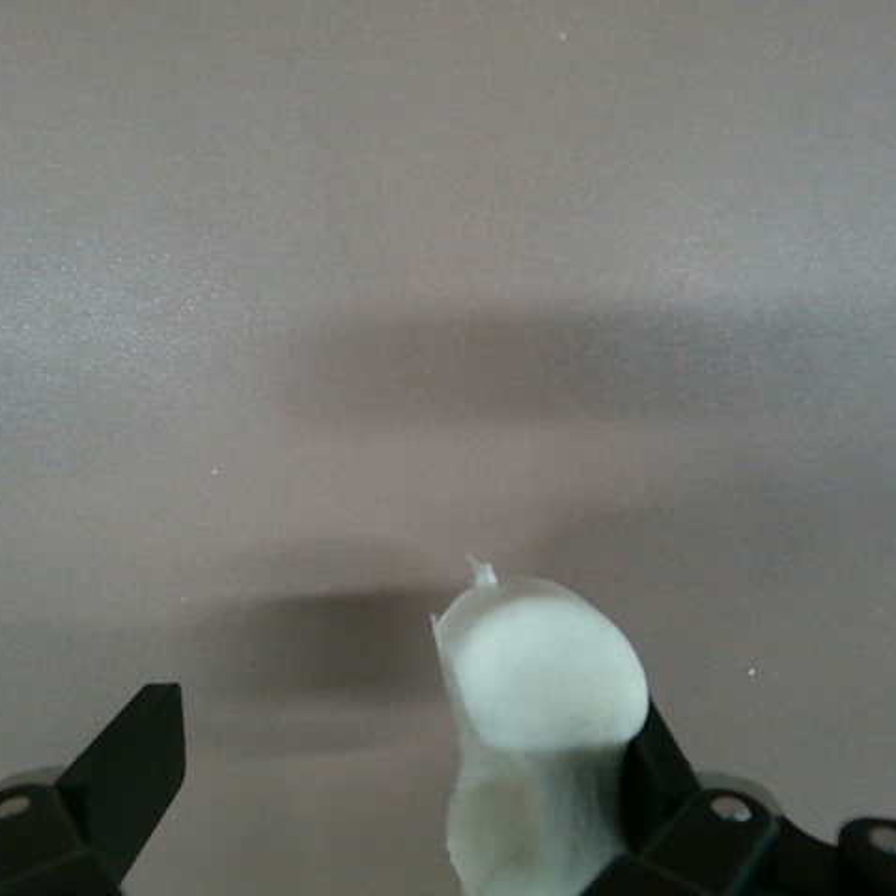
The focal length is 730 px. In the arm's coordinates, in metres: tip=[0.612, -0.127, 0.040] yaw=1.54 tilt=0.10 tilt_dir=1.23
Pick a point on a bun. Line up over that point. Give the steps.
Bun: pixel (547, 682)
Spot straight below the gripper: (390, 653)
Gap right in the image ~ 0.027 m
Gap up in the image ~ 0.025 m (measured in the arm's xy plane; from this camera angle, the point appears below the landing spot)
Image right, in the arm's axes = (cos(yaw), sin(yaw)) = (cos(1.54), sin(1.54)) = (0.031, 1.000)
Image up, in the arm's axes = (-sin(yaw), cos(yaw)) = (-1.000, 0.031)
Move = gap right * image right + gap up * image up = 0.027 * (0.031, 1.000) + 0.025 * (-1.000, 0.031) = (-0.024, 0.028) m
Target = tip + move = (0.612, -0.127) + (-0.024, 0.028) = (0.588, -0.099) m
Length of the move = sqrt((-0.024)**2 + 0.028**2) = 0.037 m
Lined up before the move (within 0.02 m)? 0.037 >= 0.02, so no
